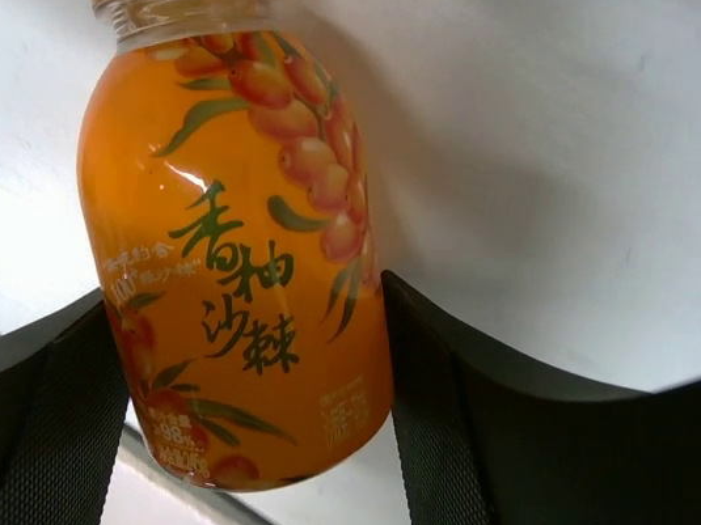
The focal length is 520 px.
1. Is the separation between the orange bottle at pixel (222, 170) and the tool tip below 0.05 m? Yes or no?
No.
